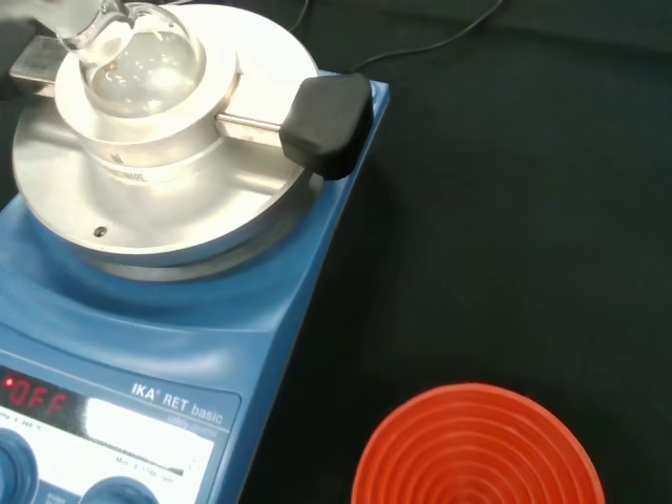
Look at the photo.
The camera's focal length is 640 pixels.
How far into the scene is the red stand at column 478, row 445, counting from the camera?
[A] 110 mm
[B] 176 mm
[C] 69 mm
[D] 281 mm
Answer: [D]
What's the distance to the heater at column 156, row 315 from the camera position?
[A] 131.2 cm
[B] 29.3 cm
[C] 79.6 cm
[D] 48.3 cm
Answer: [B]
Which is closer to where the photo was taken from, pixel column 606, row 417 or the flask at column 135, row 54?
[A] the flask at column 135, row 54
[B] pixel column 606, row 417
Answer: [A]
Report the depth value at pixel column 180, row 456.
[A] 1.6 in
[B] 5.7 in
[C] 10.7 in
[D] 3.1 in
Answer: [C]
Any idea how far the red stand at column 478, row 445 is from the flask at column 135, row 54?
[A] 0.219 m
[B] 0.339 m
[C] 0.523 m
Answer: [A]
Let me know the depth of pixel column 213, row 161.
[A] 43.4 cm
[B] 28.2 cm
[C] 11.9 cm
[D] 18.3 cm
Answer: [B]
